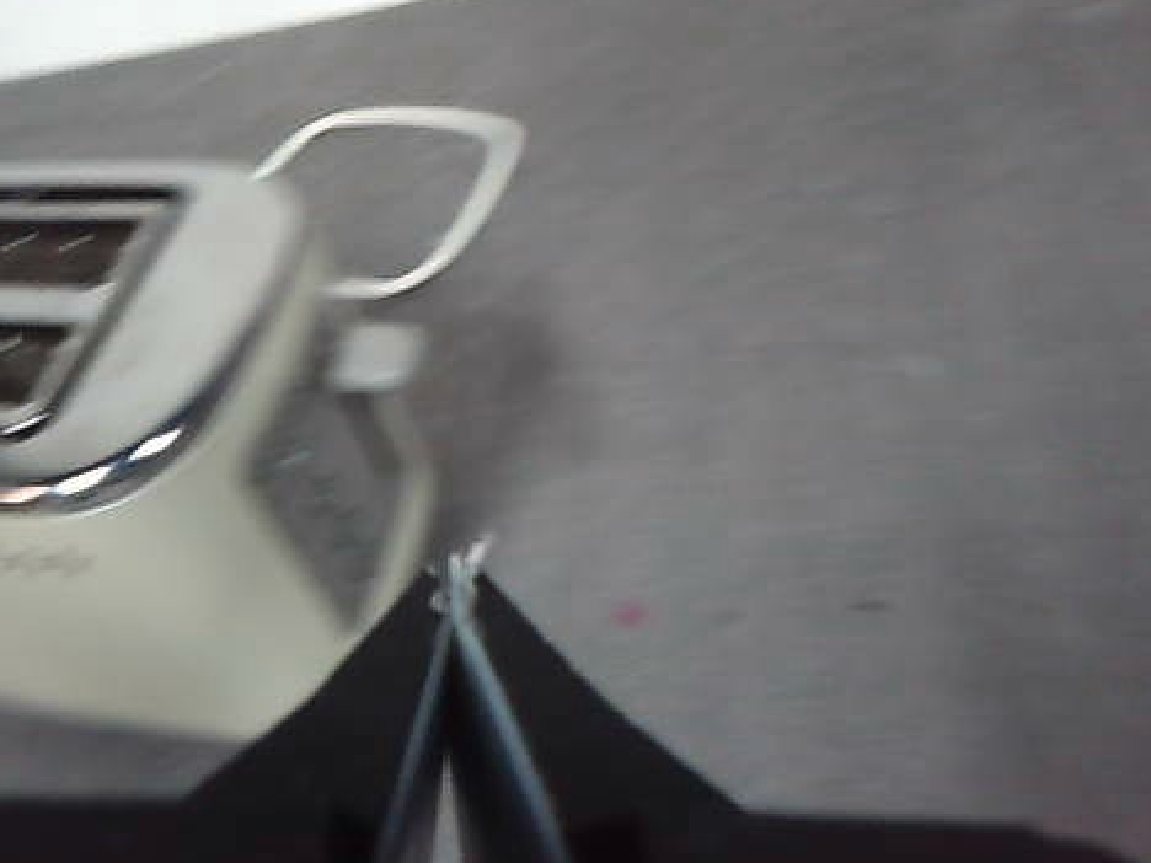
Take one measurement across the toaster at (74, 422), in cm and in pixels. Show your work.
True span ≈ 21.7 cm
Opposite edges: (39, 709), (107, 162)
Apparent span = √((107 − 39)² + (709 − 162)²) = 551 px
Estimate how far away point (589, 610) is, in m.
0.452
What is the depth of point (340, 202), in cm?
67.7
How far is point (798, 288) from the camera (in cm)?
53.9
